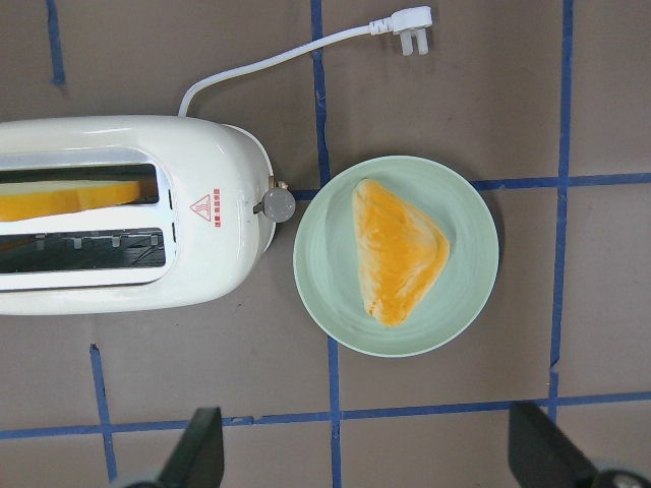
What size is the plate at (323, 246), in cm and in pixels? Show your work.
Physical size ~ 20.0 cm
Opposite edges: (293, 256), (497, 256)
Size in pixels = 497 - 293 = 204 px
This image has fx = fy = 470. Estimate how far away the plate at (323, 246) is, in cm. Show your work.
Depth = focal length * physical size / size in pixels = 470 * 20.0 / 204 = 46.1 cm
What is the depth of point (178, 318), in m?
0.487
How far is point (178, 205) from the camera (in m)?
0.307
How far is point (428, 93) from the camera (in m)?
0.455
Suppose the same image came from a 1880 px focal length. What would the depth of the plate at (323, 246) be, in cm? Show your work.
Depth = focal length * physical size / size in pixels = 1880 * 20.0 / 204 = 184.3 cm
